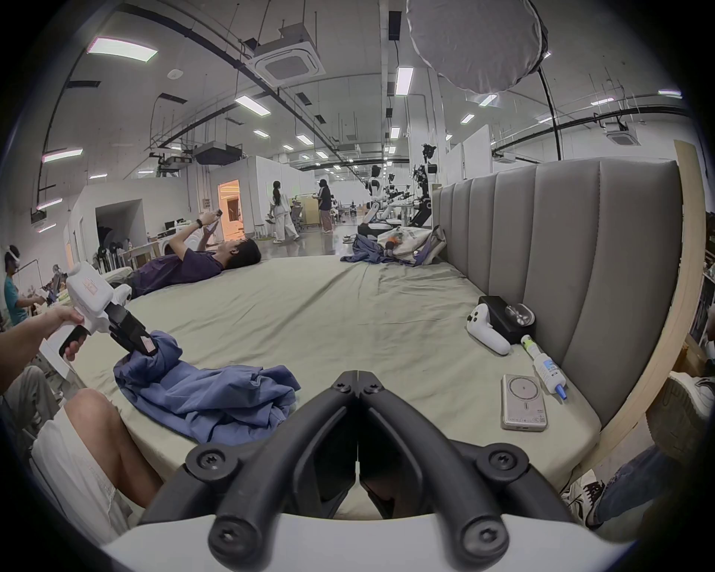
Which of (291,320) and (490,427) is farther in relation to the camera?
(291,320)

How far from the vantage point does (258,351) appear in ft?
1.26

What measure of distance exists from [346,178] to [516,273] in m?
7.66

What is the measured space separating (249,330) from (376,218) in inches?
171.62

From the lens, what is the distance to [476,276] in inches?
24.05

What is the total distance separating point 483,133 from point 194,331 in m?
3.18

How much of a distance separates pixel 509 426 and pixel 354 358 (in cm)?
26.9

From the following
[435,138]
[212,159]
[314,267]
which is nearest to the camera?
[314,267]

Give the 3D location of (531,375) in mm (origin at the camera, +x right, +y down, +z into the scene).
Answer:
(285, 145, 251)

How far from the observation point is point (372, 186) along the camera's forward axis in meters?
3.92

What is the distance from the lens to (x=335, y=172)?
6.91 metres

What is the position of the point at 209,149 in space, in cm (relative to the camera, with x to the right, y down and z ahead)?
(-470.6, -435.4, 471.8)

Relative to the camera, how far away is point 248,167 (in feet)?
19.51

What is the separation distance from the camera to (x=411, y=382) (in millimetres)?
294

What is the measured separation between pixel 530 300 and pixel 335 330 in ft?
1.39

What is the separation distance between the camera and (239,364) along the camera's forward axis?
13.56 inches

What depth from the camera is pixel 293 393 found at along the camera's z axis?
0.27 m

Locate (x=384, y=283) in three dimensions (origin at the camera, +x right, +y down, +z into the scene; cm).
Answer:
(9.1, -1.0, 70.0)

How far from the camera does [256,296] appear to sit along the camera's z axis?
664 mm

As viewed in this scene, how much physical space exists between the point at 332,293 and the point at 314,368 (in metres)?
0.33

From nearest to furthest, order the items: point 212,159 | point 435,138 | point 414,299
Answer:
point 414,299 → point 435,138 → point 212,159

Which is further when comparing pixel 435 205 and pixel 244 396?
pixel 435 205

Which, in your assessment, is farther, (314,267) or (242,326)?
(314,267)
